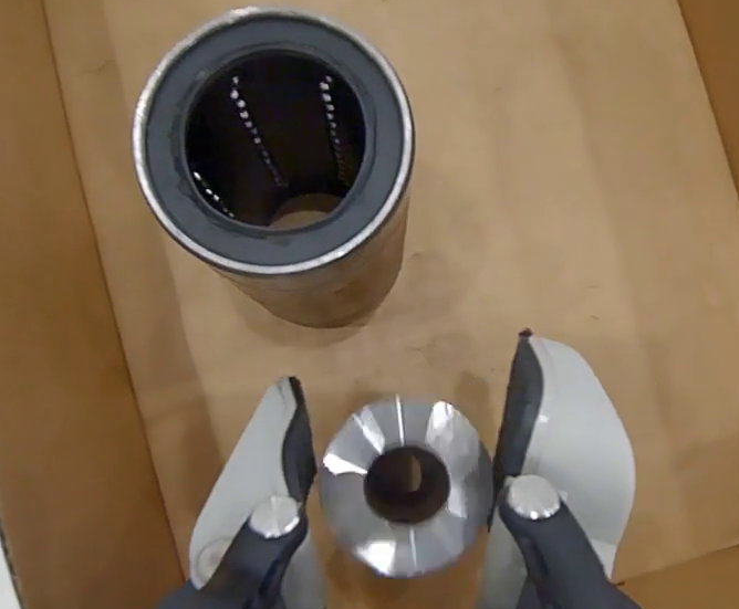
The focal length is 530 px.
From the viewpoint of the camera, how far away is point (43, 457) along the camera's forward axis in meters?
0.118

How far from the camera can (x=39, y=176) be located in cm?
15.4

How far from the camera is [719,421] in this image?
152mm

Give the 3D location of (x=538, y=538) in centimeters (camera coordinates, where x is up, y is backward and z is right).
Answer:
(-3.6, -7.7, 2.6)

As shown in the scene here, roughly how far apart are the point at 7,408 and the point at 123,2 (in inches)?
5.40

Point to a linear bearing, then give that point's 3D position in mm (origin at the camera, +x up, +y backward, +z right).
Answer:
[277,160], at (36, -144, -24)

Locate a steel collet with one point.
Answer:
(405, 487)

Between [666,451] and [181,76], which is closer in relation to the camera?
[181,76]

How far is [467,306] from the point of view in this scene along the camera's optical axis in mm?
163

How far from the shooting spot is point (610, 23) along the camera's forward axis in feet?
0.570

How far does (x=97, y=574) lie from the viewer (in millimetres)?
119

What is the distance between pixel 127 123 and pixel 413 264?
98 millimetres

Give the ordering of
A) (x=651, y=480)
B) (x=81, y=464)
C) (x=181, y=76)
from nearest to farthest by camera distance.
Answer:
(x=181, y=76) < (x=81, y=464) < (x=651, y=480)

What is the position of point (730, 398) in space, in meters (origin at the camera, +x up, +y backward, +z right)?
(-0.029, -0.152, 0.113)

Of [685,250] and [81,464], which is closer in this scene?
[81,464]

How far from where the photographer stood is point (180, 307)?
16.8cm

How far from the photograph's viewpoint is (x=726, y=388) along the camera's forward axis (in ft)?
0.502

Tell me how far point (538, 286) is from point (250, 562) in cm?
11.8

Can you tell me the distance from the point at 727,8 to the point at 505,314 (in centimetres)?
11.2
